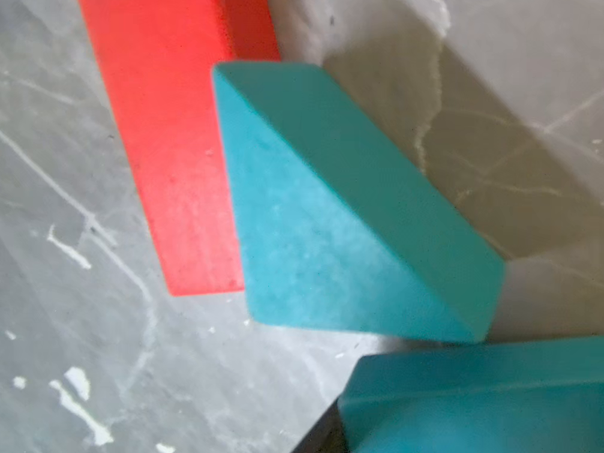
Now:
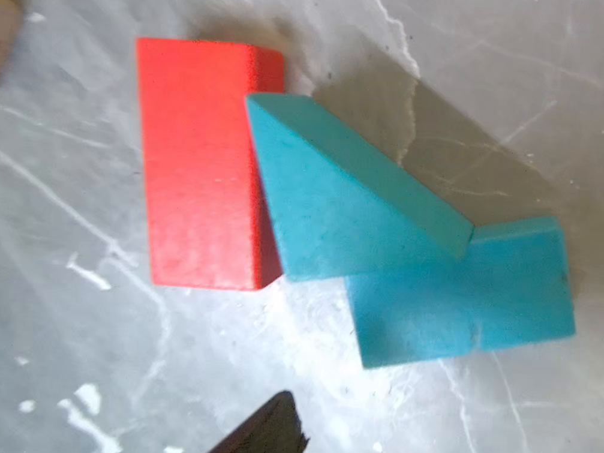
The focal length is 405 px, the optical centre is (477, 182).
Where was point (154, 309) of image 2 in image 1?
[138, 295]
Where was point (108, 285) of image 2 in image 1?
[89, 264]
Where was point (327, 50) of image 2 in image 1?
out of view
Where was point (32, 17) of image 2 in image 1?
out of view
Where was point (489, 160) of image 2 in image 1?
[539, 145]
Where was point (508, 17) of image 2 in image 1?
out of view
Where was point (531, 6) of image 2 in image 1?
out of view
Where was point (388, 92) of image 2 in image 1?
[406, 46]
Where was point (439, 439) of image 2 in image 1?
out of view
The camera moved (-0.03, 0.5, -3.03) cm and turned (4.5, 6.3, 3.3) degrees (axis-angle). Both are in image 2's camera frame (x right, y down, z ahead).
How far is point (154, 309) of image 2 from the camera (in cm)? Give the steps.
Same point in image 1: (138, 295)
Lens distortion: small, but non-square pixels can throw off triangulation
Depth by eye: about 12.6 cm
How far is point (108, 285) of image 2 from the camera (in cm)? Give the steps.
Same point in image 1: (89, 264)
Lens distortion: small
Corrected for the turn = (89, 264) rotated by (-4.5, -6.3, -3.3) degrees = (-10, 338)
Shift in x = -10 - 108 = -118 px
Pixels from centre = -10 - 477 = -487 px
Depth = (focal length * move right - pixels from centre * move ahead) / shift = (405 * (-0.03) - (-487) * (-3.03)) / (-118) = (-12.15 - 1475.61) / (-118) = -1487.76 / (-118) = 12.6 cm
